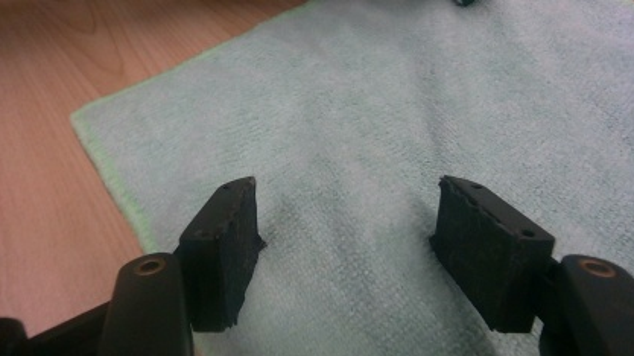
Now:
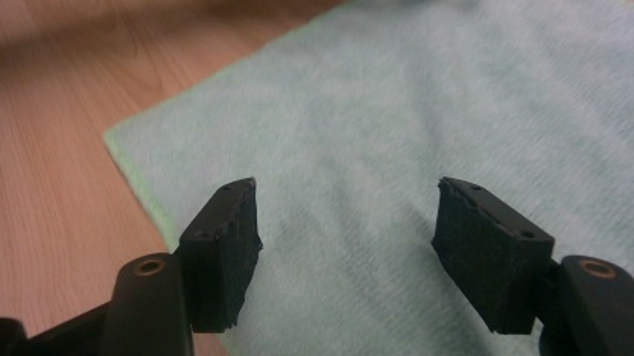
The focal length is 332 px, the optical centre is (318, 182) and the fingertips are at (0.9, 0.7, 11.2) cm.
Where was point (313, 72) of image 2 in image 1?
[310, 59]
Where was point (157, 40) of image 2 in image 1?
[119, 14]
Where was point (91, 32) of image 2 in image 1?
[41, 1]
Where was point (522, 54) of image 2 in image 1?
[526, 50]
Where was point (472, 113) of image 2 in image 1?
[474, 113]
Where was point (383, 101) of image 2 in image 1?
[383, 95]
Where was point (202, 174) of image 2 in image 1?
[184, 167]
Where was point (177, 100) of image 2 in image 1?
[157, 81]
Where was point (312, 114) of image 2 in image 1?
[306, 107]
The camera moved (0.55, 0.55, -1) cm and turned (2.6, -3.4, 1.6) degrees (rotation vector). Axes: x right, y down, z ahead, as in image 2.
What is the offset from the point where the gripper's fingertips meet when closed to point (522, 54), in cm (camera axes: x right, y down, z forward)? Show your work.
In image 1: (526, 50)
Lens distortion: small
Corrected for the turn = (526, 50) rotated by (-2.6, 3.4, -1.6) degrees = (547, 56)
Shift in x = 547 - 522 = 25 px
Pixels from centre = 547 - 318 = 229 px
Depth = (focal length * move right - pixels from centre * move ahead) / shift = (332 * 0.55 - 229 * (-1)) / 25 = (182.6 - (-229)) / 25 = 411.6 / 25 = 16.5 cm
Right of the camera = (x - centre x) * depth / focal length = (522 - 318) * 16.5 / 332 = 10.1 cm
Down from the camera = (y - centre y) * depth / focal length = (54 - 182) * 16.5 / 332 = -6.4 cm
Offset = (right, down, depth) - fingertips = (10.1, -6.4, 16.5) - (0.9, 0.7, 11.2) = (9.2, -7.1, 5.3) cm
Between the fingers? no
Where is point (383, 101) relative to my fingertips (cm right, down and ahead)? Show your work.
In image 1: (383, 95)
Lens distortion: small
Corrected for the turn = (383, 95) rotated by (-2.6, 3.4, -1.6) degrees = (401, 108)
Shift in x = 401 - 383 = 18 px
Pixels from centre = 401 - 318 = 83 px
Depth = (focal length * move right - pixels from centre * move ahead) / shift = (332 * 0.55 - 83 * (-1)) / 18 = (182.6 - (-83)) / 18 = 265.6 / 18 = 14.8 cm
Right of the camera = (x - centre x) * depth / focal length = (383 - 318) * 14.8 / 332 = 2.9 cm
Down from the camera = (y - centre y) * depth / focal length = (101 - 182) * 14.8 / 332 = -3.6 cm
Offset = (right, down, depth) - fingertips = (2.9, -3.6, 14.8) - (0.9, 0.7, 11.2) = (2.0, -4.3, 3.6) cm
Between the fingers? no
